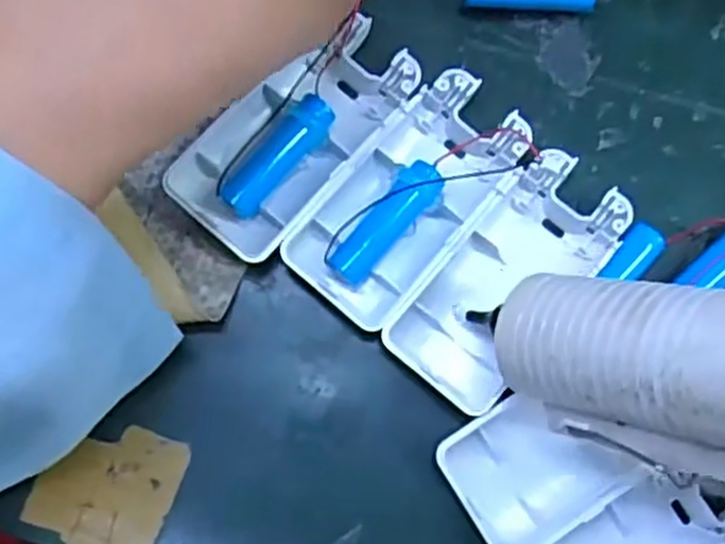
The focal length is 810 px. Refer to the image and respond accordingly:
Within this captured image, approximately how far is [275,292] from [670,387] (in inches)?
5.50

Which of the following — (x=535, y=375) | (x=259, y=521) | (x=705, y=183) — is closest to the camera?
(x=535, y=375)

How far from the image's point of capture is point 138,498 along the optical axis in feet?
0.882

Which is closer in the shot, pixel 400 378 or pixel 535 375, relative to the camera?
pixel 535 375

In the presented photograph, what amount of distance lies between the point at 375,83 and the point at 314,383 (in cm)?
10.9

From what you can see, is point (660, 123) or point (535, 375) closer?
point (535, 375)

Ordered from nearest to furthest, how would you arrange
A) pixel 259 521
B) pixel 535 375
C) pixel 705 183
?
pixel 535 375, pixel 259 521, pixel 705 183

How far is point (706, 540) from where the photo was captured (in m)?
0.271

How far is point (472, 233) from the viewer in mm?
281

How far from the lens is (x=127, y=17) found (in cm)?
18.7

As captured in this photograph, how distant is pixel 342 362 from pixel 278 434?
0.106 feet

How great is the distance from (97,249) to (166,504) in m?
0.106

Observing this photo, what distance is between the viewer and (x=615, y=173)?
0.970ft

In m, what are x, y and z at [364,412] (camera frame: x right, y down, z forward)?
(0.001, 0.049, 0.279)

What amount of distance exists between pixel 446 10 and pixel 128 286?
0.164 meters

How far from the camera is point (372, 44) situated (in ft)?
0.982

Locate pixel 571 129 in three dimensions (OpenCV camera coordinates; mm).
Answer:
(78, -53, 298)

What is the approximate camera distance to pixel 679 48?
1.006ft

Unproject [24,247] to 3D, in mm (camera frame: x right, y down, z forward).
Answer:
(-77, -6, 188)

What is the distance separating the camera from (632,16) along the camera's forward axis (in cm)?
30.7

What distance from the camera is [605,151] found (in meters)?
0.297

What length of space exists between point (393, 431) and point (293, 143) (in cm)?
10.6

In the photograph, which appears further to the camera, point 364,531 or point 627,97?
point 627,97
